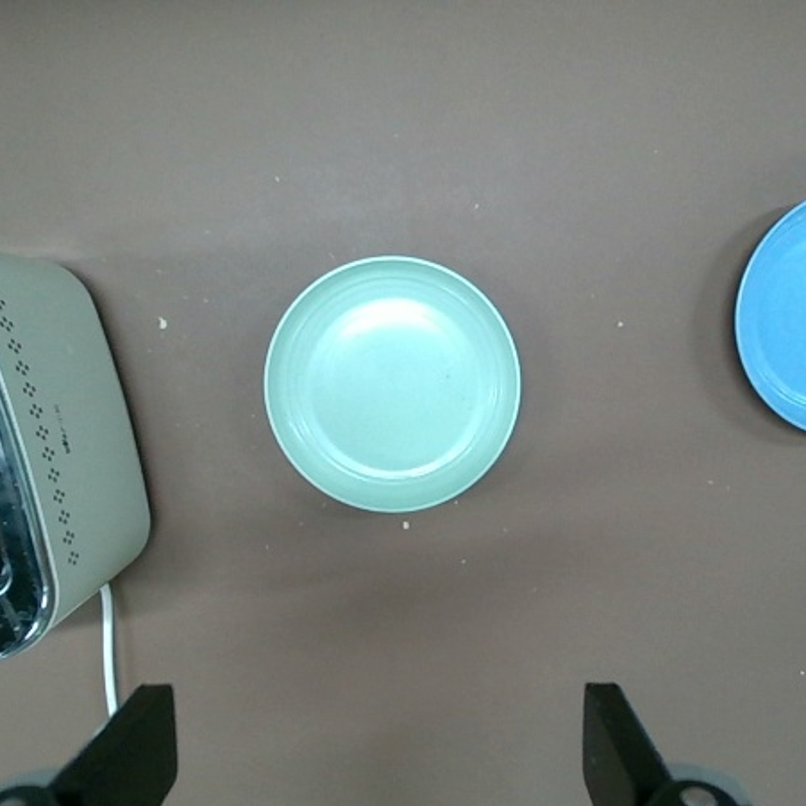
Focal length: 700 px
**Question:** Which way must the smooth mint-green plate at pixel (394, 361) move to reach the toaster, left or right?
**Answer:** left

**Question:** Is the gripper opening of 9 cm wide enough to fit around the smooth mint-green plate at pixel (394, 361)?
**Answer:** no

